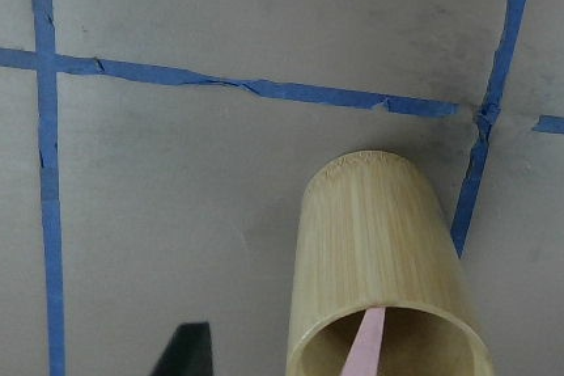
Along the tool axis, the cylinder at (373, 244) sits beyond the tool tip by 9.5 centimeters.
